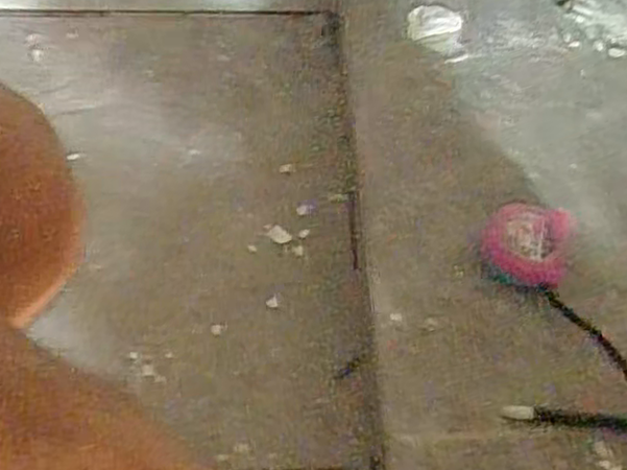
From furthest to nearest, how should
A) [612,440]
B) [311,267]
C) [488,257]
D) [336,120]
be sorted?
[336,120]
[311,267]
[488,257]
[612,440]

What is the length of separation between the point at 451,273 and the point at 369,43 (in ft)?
0.980

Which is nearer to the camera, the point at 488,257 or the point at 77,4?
the point at 488,257

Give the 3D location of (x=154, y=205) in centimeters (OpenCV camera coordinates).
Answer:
(-15.7, -2.9, 74.7)

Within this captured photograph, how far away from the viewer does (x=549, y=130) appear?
0.697 m

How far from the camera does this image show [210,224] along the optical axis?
28.91 inches

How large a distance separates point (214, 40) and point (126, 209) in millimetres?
225

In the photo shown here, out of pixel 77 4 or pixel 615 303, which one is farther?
pixel 77 4

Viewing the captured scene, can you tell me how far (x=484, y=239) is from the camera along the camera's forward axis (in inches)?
24.58

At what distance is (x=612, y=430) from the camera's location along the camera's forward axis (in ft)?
1.840

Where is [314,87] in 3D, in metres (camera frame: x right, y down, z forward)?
(0.001, -0.155, 0.797)

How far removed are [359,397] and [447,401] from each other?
0.065 metres

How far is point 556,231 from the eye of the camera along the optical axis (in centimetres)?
62.9

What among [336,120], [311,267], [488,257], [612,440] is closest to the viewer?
[612,440]

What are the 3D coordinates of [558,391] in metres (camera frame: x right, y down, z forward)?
(0.182, 0.116, 0.570)

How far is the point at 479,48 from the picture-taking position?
29.92 inches

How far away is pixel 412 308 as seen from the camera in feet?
1.987

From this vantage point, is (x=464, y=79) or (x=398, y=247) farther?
(x=464, y=79)

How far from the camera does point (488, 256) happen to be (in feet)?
2.017

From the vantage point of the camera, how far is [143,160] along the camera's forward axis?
2.514ft

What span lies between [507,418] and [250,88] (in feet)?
1.420

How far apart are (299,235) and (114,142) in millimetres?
218

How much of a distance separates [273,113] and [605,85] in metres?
0.329
